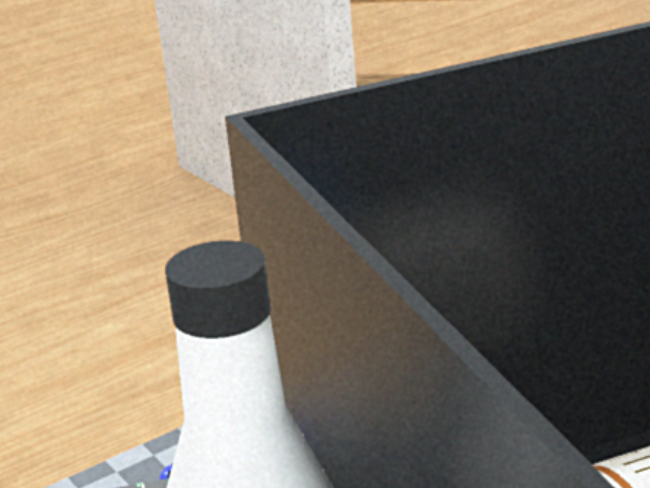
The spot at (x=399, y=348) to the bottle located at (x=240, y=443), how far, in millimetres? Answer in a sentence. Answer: I get 56 millimetres.
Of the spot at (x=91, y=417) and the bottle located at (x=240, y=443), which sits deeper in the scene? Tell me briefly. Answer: the spot at (x=91, y=417)
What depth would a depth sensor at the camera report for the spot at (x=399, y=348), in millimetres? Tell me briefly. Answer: Estimated at 390 millimetres.
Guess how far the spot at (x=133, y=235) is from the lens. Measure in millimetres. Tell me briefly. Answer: Somewhere near 2342 millimetres.
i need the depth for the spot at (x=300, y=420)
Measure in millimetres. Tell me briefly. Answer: Somewhere near 525 millimetres.
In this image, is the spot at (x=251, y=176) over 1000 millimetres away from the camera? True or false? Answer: false
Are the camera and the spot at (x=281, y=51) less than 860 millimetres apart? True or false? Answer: false
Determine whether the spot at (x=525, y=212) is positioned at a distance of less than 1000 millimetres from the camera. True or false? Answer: true
